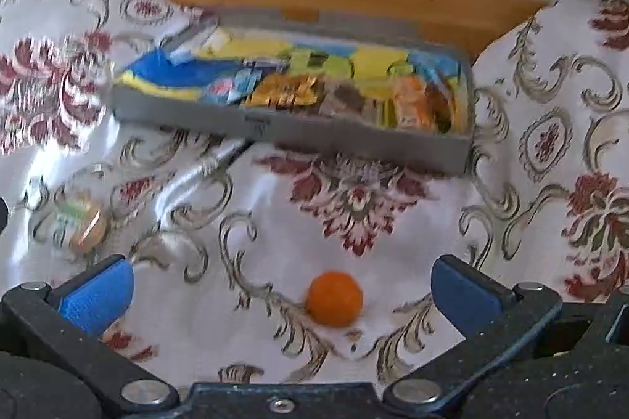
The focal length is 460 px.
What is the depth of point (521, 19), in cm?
54.2
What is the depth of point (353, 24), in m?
0.606
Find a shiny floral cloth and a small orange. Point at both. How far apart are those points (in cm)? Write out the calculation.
Shiny floral cloth: at (604, 178), depth ≈ 26.9 cm
Small orange: at (333, 303), depth ≈ 28.9 cm
Difference in the image plane ≈ 21.0 cm
Depth difference = 28.9 - 26.9 = 2.0 cm
Distance = √(difference in the image plane² + depth difference²) = √(21.0² + 2.0²) = 21.1 cm
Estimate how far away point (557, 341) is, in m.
0.074
